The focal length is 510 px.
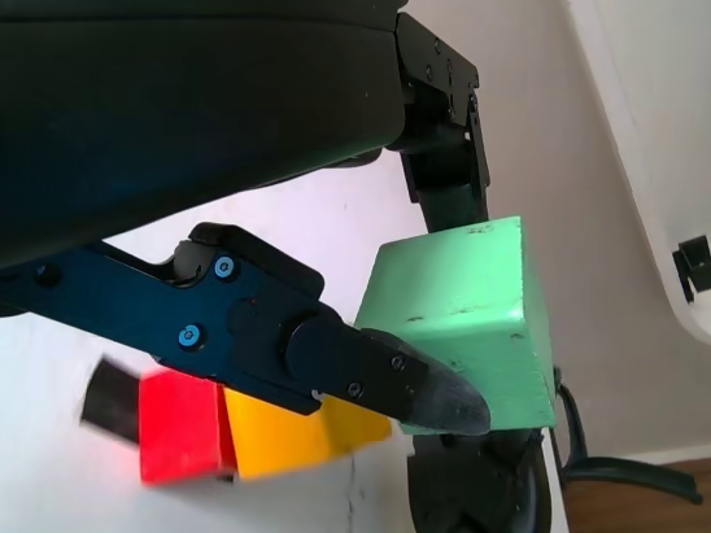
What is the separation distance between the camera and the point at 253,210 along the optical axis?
0.31 m

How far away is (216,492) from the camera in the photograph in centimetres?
23.4

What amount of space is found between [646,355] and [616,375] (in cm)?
8.1

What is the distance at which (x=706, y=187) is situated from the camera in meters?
0.72

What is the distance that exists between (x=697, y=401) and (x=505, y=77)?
0.89 meters

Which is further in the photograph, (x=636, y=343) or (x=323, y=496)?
(x=636, y=343)

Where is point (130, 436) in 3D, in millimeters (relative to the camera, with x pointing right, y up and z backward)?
(-91, -69, -208)

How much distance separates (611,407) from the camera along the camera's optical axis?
112.4 cm

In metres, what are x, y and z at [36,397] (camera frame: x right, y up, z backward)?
(-0.115, -0.047, -0.185)

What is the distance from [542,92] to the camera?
60.1cm

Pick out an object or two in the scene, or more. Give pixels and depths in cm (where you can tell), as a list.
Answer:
- green block (466, 318)
- yellow block (287, 432): 18.3 cm

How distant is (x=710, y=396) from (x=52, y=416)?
1.23 meters

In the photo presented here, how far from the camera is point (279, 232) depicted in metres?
0.32

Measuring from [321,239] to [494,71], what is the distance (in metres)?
0.36

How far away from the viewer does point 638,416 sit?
1.15 metres

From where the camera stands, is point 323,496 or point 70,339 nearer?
point 70,339

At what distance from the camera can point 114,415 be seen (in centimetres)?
20.6

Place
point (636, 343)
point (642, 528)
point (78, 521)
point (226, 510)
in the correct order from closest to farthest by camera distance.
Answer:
point (78, 521) → point (226, 510) → point (636, 343) → point (642, 528)
